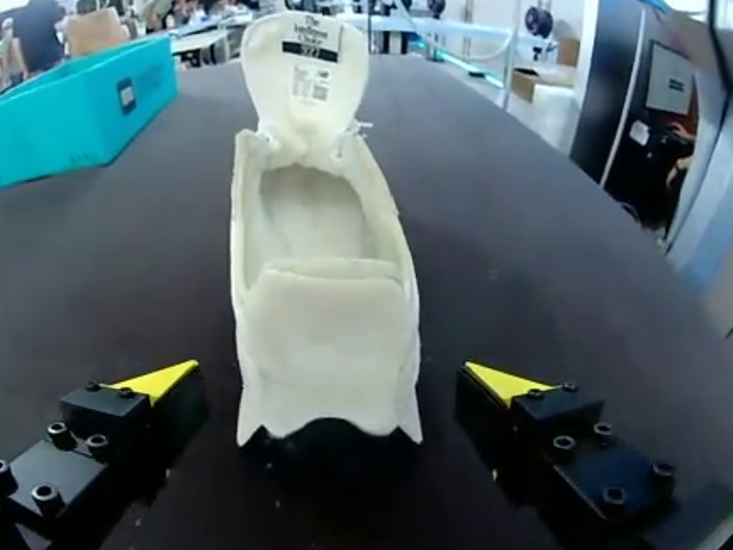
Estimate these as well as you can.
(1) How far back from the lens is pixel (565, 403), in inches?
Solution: 2.7in
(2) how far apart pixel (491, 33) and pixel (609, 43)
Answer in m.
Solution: 0.877m
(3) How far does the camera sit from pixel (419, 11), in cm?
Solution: 265.4cm
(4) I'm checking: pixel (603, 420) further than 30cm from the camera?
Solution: no
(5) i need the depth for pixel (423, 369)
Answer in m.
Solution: 0.208m
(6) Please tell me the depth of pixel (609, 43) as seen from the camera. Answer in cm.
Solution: 123.8cm
